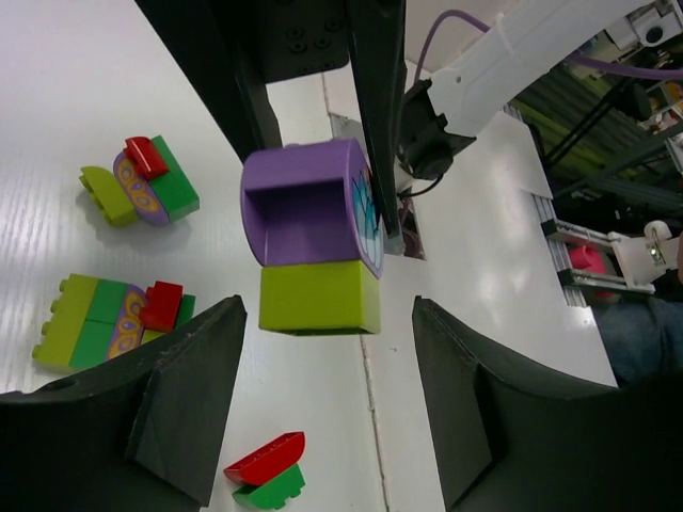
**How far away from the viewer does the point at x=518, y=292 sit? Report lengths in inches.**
27.3

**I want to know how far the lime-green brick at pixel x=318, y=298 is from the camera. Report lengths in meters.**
0.121

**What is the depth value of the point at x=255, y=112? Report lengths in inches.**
5.5

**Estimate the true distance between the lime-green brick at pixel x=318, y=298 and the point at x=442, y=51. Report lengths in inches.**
29.9

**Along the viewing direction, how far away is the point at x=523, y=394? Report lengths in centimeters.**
6.3

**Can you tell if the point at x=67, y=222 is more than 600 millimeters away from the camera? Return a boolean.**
False

